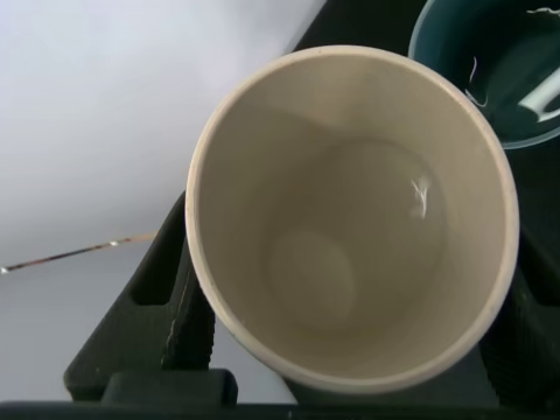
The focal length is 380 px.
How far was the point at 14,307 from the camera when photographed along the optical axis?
1.045 ft

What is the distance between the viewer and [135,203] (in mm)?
368

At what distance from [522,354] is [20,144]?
0.300m

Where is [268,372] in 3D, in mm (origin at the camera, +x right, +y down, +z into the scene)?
(-11, 167, 389)

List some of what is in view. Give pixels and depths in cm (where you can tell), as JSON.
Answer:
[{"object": "green cup", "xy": [525, 64], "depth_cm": 21.0}, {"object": "cream cup", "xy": [352, 222]}]

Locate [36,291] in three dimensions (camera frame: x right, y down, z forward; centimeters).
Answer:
(-20.7, 6.9, 33.2)

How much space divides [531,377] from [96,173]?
1.044 feet

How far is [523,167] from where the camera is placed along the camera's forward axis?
219 mm

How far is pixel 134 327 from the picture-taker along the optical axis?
0.074 metres

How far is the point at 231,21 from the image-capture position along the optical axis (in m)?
0.267

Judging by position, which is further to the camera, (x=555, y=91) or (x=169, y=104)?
(x=169, y=104)

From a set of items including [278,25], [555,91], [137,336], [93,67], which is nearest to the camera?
[137,336]

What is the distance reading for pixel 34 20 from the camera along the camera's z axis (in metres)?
0.211

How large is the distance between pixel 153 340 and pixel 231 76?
0.887 ft

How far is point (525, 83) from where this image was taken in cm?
21.1

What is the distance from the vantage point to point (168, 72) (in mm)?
275

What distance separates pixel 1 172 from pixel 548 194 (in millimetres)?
356

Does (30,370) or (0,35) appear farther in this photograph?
(30,370)
